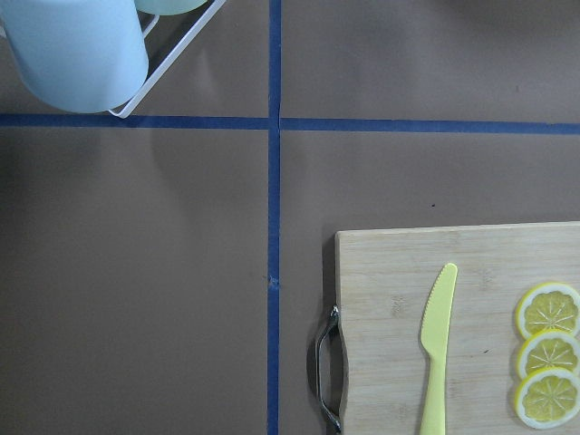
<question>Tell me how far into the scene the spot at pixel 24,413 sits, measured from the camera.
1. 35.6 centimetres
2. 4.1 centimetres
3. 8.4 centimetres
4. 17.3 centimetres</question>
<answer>1</answer>
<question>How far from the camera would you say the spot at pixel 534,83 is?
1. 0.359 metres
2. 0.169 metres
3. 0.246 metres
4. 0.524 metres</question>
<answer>1</answer>
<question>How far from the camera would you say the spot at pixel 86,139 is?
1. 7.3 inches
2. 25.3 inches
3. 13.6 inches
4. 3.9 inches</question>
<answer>3</answer>
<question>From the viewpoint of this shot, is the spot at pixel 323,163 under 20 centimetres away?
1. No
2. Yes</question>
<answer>1</answer>
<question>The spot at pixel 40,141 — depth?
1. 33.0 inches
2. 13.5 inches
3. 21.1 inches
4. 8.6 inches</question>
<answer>2</answer>
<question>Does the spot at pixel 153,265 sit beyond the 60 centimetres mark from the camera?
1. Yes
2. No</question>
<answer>2</answer>
